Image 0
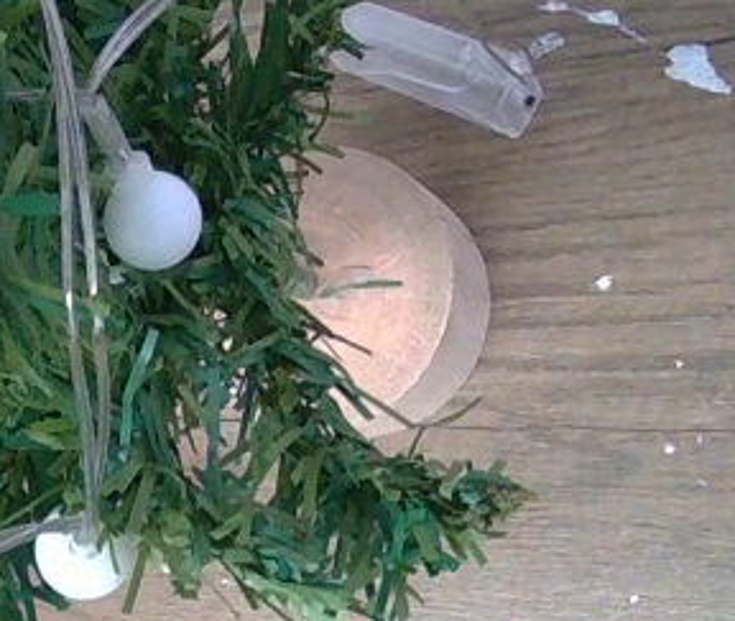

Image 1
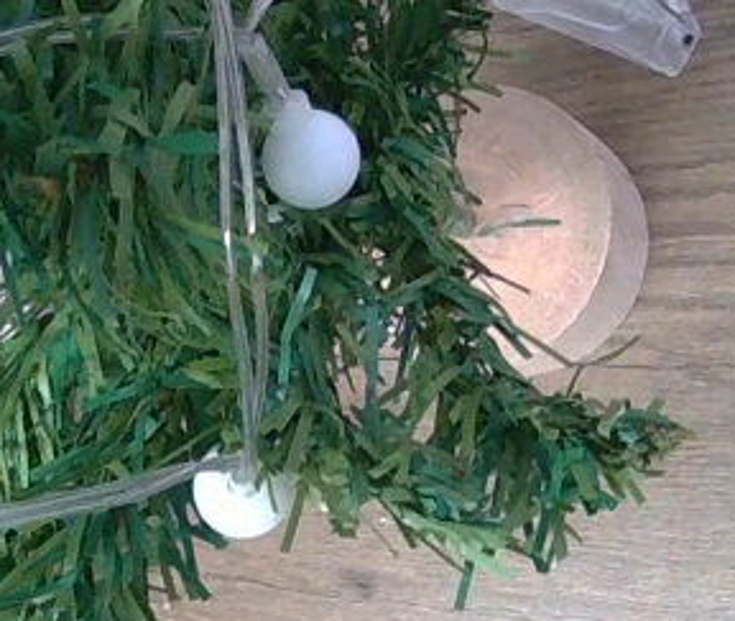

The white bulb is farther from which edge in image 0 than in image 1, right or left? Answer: Right.
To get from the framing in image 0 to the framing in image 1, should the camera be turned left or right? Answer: Left.
